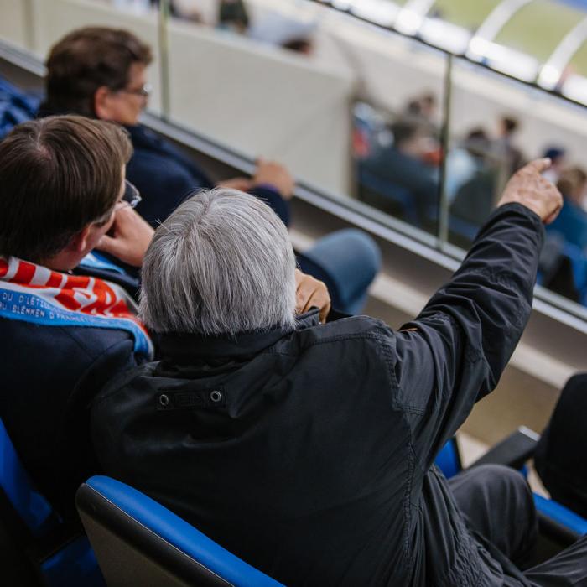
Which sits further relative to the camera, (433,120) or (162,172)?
(433,120)

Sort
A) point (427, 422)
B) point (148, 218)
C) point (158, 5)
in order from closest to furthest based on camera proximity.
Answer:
1. point (427, 422)
2. point (148, 218)
3. point (158, 5)

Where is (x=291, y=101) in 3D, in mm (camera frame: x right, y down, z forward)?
(-13, -1147, 5035)

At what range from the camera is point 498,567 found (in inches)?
56.5

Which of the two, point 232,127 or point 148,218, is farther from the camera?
point 232,127

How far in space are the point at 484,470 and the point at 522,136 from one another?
7434mm

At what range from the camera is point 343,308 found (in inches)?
96.9

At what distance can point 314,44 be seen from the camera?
864 cm

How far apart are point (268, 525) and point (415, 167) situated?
4826 mm

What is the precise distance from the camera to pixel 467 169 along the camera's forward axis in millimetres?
4082

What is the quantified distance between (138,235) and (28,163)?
0.48 meters

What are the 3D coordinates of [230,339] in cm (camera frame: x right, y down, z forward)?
(-9, 6, 117)

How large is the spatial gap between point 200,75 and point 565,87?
2165 mm

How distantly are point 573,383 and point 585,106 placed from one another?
95cm

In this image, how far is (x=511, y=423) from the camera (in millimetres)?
2646

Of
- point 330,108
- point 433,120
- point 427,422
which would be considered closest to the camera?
point 427,422

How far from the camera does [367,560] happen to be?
47.1 inches

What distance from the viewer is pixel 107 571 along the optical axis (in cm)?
134

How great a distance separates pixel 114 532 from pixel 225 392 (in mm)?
266

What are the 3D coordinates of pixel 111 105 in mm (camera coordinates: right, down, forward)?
(-481, -498, 2227)

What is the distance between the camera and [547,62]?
979 centimetres

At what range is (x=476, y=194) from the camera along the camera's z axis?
4043mm

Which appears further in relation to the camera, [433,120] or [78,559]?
[433,120]
